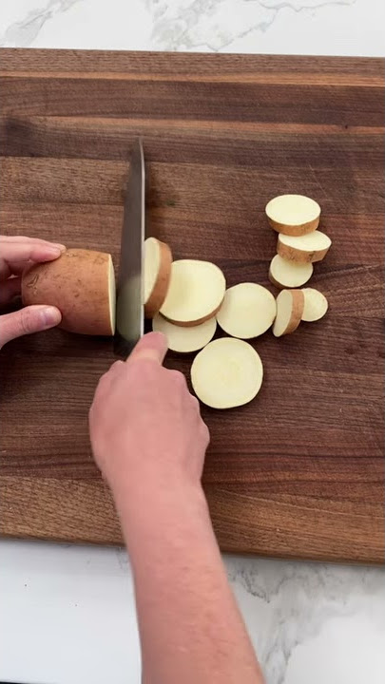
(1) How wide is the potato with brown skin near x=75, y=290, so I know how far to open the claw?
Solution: Looks like 7.1 cm.
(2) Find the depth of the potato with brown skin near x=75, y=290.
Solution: I'd estimate 85.8 cm.
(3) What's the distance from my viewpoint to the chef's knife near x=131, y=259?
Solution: Around 89.2 cm.
